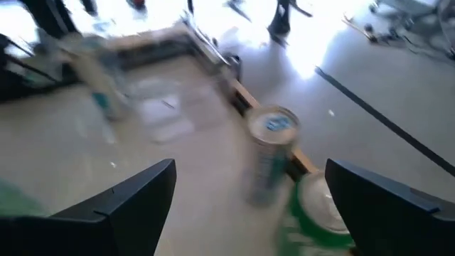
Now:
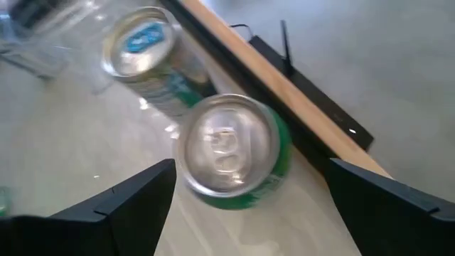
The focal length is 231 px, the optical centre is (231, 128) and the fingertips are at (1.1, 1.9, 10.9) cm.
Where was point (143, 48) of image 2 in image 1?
[275, 130]
